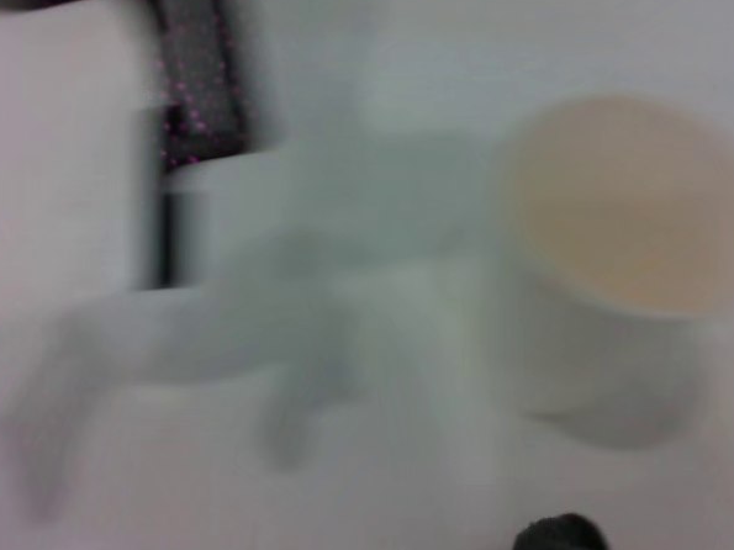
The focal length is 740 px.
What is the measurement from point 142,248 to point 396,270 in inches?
3.71

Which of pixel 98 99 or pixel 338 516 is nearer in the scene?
pixel 338 516

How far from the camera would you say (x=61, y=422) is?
0.243 m

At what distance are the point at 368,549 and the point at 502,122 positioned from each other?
18.8 centimetres

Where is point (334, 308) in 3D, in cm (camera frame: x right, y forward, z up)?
(-1.2, 27.3, -1.2)

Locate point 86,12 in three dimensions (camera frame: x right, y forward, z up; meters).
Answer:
(-0.123, 0.336, 0.115)

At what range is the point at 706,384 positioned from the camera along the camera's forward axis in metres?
0.273

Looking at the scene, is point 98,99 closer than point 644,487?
No

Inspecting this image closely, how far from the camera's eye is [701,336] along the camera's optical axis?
0.283 metres

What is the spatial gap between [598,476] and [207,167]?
18.6 cm

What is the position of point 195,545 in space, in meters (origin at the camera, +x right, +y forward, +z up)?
(-0.052, 0.228, -0.082)

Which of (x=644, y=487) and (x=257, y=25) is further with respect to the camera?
(x=257, y=25)

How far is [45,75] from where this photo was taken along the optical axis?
31.5 cm

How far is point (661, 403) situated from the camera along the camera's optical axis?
0.267 meters

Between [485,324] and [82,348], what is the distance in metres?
0.141

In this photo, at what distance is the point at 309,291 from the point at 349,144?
0.072 m

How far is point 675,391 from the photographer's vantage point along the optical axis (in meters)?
0.270

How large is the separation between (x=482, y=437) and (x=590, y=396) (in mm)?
43

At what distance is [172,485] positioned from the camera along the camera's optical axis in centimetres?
23.6

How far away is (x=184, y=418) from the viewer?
0.812ft

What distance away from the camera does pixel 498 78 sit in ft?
1.115
